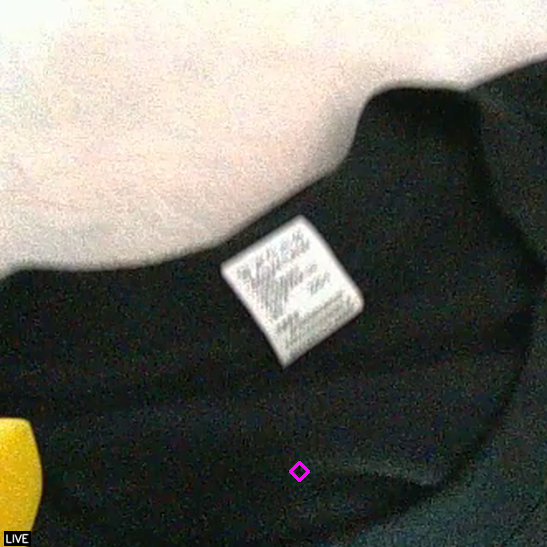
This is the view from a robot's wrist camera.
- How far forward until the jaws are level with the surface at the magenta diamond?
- 57 mm
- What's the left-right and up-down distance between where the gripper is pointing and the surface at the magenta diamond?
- 2 mm right / 67 mm down
